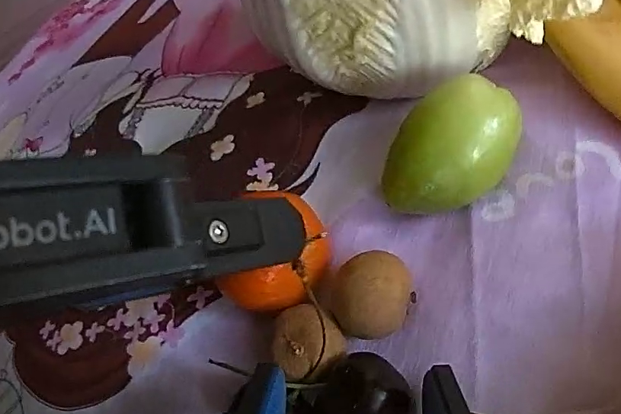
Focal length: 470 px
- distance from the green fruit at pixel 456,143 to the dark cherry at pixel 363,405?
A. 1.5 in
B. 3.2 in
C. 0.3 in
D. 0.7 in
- B
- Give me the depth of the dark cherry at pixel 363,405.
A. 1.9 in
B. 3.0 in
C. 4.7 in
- C
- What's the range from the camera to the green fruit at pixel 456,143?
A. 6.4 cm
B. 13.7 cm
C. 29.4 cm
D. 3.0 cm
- B
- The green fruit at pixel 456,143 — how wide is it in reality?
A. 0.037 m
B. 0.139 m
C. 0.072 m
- A
